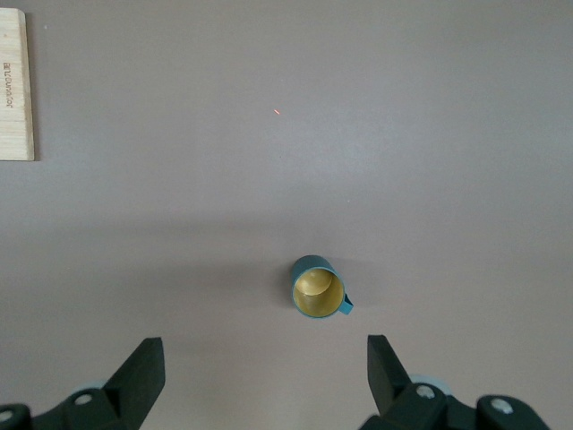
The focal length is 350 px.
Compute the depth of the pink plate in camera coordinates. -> No pink plate in view, so I can't say.
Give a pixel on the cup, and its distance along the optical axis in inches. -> column 318, row 288, 24 inches
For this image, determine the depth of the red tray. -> I can't answer that: there isn't a red tray in the photo.
